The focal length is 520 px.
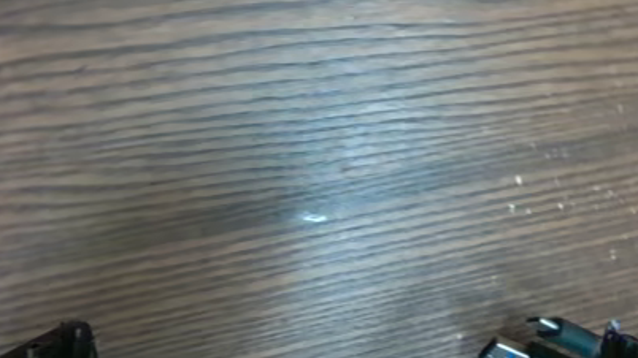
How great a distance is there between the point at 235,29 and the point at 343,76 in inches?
1.62

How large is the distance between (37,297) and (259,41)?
0.110m

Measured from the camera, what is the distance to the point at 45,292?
17.0 cm

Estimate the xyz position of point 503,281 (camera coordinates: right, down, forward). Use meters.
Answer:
(0.068, 0.038, 0.186)

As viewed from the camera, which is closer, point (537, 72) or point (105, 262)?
point (105, 262)

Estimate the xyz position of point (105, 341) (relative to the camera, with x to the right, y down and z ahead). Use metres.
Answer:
(-0.068, 0.052, 0.171)

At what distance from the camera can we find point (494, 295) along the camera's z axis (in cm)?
18.6

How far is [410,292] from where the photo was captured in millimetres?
182

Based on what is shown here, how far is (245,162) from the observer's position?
17.9 cm

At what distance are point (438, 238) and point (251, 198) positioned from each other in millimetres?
68

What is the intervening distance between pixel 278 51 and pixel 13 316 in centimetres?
12.1

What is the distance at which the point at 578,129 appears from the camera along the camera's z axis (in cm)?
19.3

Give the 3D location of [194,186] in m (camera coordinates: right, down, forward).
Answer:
(-0.042, 0.002, 0.177)

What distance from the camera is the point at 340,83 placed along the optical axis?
18.4 centimetres

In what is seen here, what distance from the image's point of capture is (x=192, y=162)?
0.582ft

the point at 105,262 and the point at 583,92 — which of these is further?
the point at 583,92

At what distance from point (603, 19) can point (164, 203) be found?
18.2 cm

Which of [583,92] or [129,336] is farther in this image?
[583,92]

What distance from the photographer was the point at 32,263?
170 mm

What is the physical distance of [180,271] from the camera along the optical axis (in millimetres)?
175

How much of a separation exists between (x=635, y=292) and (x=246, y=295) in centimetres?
14.8
